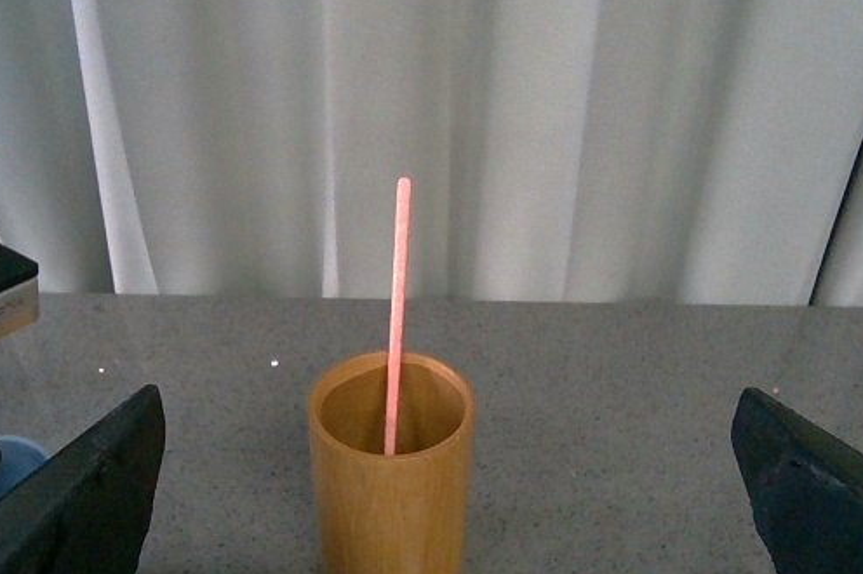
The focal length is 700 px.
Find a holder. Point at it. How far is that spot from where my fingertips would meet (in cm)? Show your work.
Where the fingertips would meet: pixel (433, 405), depth ≈ 10.0 cm
Holder: pixel (392, 512), depth ≈ 31.7 cm
Forward = object depth − fingertip depth = 31.7 − 10.0 = 21.7 cm
Right of the fingertips ≈ -0.2 cm
Down from the fingertips ≈ 9.8 cm
Total distance = √(forward² + right² + down²) = √(21.7² + (-0.2)² + 9.8²) = 23.8 cm
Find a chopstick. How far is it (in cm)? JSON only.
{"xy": [395, 312], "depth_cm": 36.3}
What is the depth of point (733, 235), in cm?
61.4
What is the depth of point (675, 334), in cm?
60.5
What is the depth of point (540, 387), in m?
0.54
